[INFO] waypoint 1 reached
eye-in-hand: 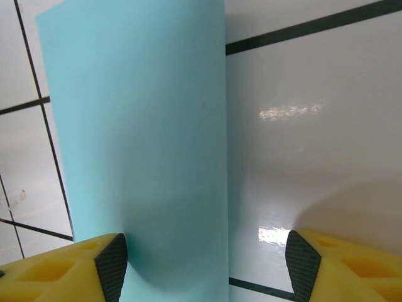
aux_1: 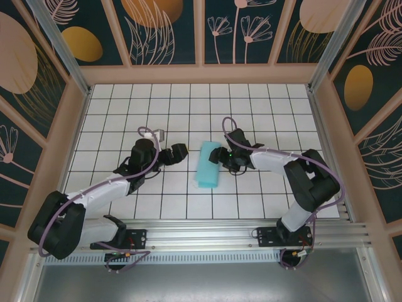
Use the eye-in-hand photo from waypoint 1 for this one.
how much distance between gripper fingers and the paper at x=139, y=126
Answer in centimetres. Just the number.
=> 5
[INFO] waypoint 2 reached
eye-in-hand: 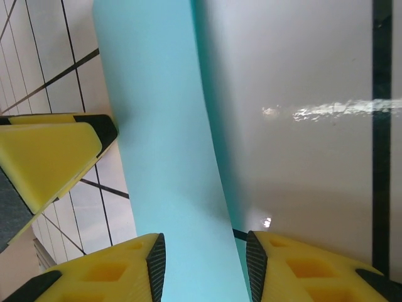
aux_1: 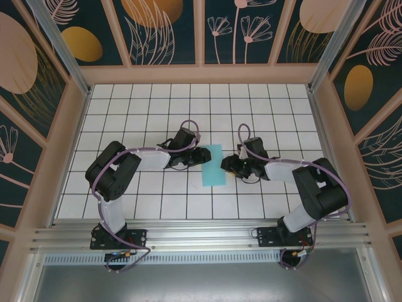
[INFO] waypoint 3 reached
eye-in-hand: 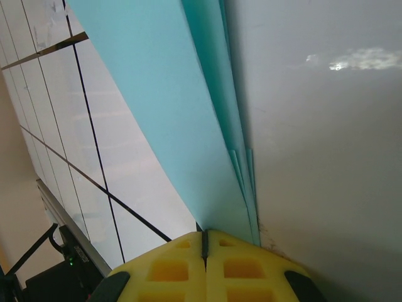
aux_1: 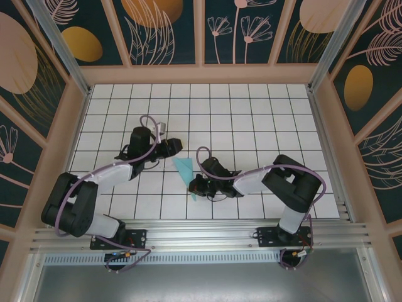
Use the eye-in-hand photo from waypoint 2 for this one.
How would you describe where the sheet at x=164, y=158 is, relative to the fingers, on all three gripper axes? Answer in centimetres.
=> 2 to the left / 1 up / 5 forward
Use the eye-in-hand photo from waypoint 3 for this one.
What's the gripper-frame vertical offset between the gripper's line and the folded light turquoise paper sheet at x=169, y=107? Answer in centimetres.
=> 5 up
